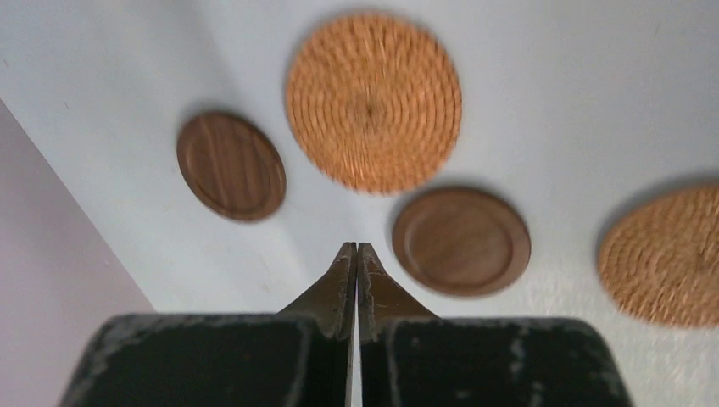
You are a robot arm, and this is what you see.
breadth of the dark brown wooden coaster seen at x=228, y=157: 87 mm.
